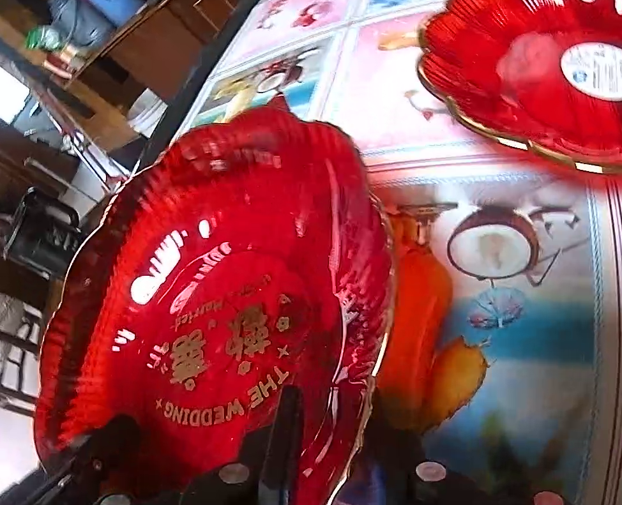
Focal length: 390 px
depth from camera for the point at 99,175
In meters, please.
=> 2.115
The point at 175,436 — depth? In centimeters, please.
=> 16.2
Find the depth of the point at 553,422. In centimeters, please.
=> 9.2
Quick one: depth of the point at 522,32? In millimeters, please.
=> 167
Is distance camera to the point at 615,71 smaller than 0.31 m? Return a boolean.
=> True
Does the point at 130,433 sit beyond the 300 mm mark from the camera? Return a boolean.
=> False
